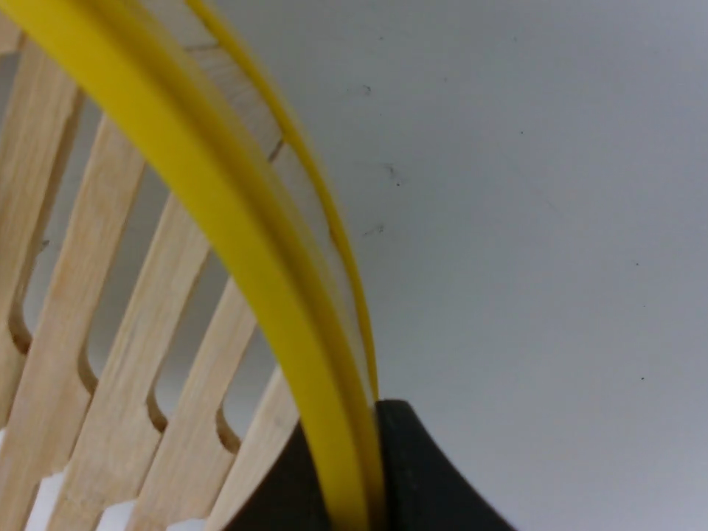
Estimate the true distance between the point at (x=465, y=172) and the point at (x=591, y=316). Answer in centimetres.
7.2 centimetres
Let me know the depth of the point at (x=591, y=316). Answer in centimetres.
25.2 centimetres
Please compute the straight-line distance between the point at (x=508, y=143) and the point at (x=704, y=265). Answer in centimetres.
8.5 centimetres
